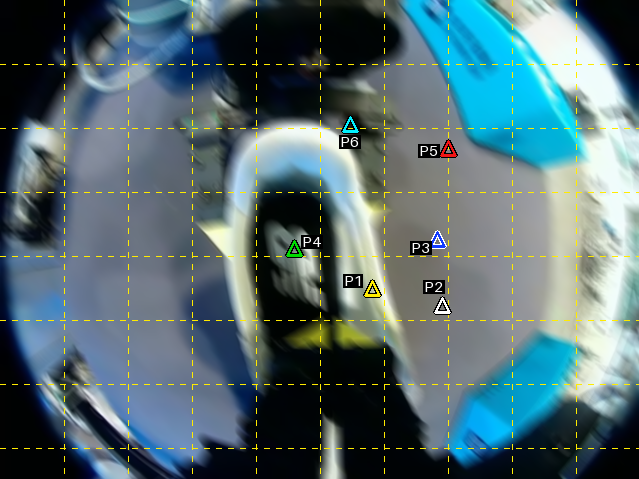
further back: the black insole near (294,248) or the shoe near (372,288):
The black insole
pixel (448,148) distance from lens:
8.1 inches
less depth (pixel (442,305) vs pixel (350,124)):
Pixel (350,124)
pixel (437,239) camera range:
8.0 inches
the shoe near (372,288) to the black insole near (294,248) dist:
2.4 inches
